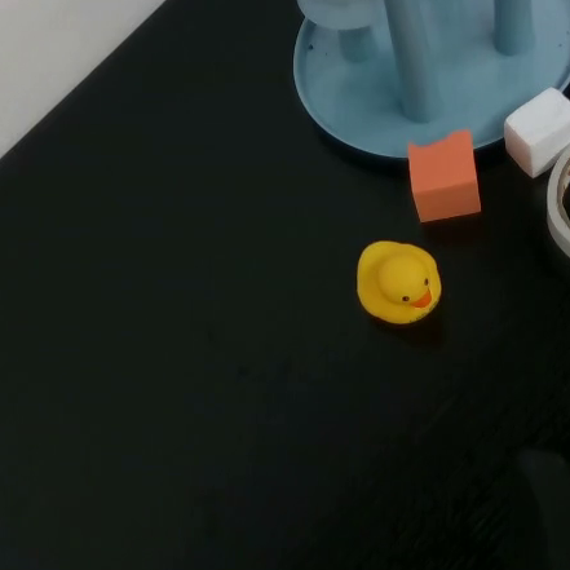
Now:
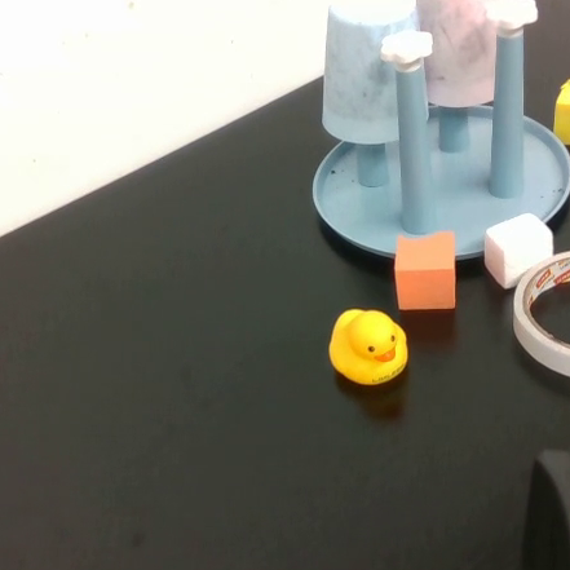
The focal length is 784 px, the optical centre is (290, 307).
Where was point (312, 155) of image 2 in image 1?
[284, 27]
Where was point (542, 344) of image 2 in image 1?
out of view
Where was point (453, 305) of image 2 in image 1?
[478, 209]
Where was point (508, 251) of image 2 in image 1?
[534, 144]
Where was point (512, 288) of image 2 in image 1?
[541, 179]
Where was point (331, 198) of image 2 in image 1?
[317, 86]
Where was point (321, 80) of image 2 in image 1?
out of view
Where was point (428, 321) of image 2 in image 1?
[455, 235]
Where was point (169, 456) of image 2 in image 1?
[223, 440]
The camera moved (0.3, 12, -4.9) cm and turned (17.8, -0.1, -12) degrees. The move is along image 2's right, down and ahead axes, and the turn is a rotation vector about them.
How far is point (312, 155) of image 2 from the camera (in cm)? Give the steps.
Same point in image 1: (284, 27)
Lens distortion: small
With the camera's turn undone = (284, 27) rotated by (-17.8, 0.1, 12) degrees = (316, 285)
Shift in y = 285 - 155 = 130 px
Pixels from centre = 285 - 307 = -22 px
Depth = (focal length * move down - pixels from centre * move ahead) / shift = (784 * 12 - (-22) * (-4.9)) / 130 = (9408 - 107.8) / 130 = 9300.2 / 130 = 71.5 cm
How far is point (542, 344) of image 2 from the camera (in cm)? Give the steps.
Same point in image 1: out of view, so can't triangulate
Depth by eye: about 48.2 cm
